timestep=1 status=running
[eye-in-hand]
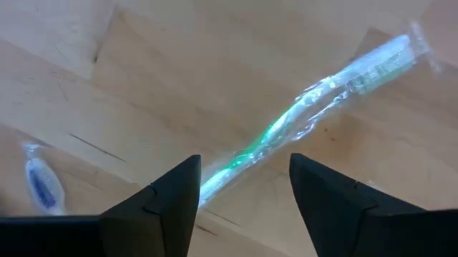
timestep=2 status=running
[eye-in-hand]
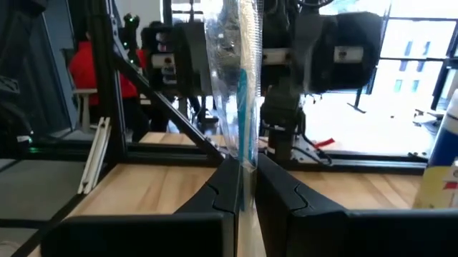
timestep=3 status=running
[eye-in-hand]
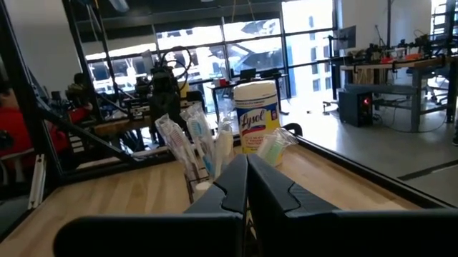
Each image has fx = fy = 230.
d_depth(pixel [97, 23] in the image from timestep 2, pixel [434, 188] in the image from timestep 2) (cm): 9.7
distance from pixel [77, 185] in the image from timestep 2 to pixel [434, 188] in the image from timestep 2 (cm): 57.0
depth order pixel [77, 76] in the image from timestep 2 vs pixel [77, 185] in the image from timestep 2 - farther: pixel [77, 76] in the image from timestep 2
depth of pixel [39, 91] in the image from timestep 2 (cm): 249.5
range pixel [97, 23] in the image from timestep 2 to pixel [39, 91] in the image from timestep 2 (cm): 276.5
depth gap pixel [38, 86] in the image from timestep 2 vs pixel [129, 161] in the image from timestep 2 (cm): 198.0
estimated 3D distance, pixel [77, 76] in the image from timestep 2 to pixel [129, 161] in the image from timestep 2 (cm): 154.5
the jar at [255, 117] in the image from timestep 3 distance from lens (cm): 54.7
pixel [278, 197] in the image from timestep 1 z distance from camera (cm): 13.6
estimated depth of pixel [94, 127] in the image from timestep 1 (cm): 13.7
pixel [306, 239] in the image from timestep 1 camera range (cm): 13.9
